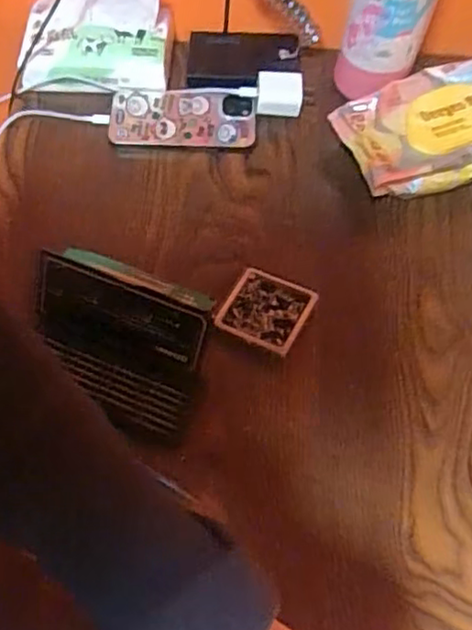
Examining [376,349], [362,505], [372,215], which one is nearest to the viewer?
[362,505]

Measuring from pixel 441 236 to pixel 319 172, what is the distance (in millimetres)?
118

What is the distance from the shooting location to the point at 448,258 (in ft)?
1.871

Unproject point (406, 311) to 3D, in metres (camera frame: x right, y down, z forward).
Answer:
(0.136, -0.002, 0.541)

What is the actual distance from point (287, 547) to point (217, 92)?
41.0 centimetres

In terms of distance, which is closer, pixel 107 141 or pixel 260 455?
pixel 260 455

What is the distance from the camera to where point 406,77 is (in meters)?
0.594

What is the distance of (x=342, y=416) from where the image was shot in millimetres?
496

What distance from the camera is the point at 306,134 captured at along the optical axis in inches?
23.96

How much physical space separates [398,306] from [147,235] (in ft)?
0.732

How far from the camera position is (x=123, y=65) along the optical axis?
1.991ft

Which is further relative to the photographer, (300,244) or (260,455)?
(300,244)

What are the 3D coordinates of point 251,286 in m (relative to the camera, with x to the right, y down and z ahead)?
(0.011, -0.023, 0.540)

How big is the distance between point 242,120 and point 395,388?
0.915 ft

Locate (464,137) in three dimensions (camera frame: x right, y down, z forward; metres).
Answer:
(0.188, -0.147, 0.576)

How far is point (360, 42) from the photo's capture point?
0.565 m

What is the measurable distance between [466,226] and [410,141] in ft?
0.287

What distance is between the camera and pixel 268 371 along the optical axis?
0.507 m

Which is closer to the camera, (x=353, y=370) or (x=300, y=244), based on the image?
(x=353, y=370)

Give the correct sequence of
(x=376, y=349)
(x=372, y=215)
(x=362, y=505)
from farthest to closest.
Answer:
1. (x=372, y=215)
2. (x=376, y=349)
3. (x=362, y=505)

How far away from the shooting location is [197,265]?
559 millimetres

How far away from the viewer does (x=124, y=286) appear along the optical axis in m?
0.492

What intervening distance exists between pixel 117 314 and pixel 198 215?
130 mm
